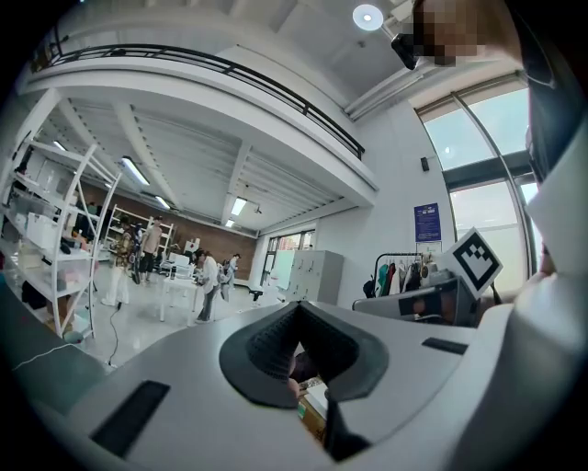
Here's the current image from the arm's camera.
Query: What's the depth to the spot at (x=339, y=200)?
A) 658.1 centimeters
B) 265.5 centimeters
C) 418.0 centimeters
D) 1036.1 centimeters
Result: B) 265.5 centimeters
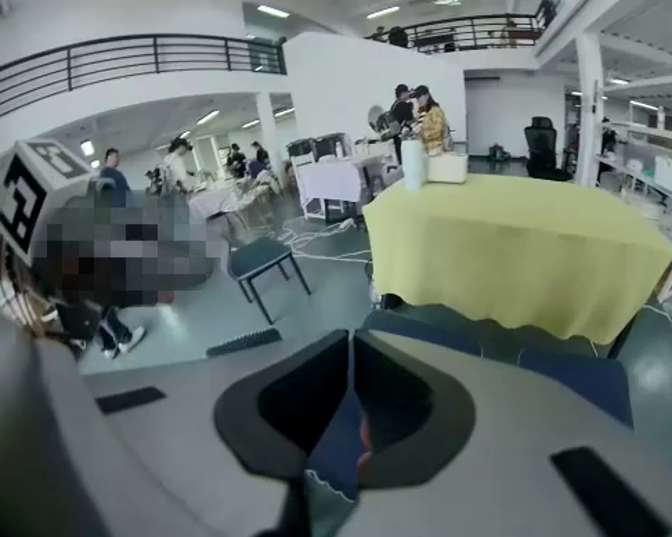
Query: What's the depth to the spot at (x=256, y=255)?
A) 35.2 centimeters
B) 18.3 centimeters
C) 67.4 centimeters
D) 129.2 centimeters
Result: D) 129.2 centimeters
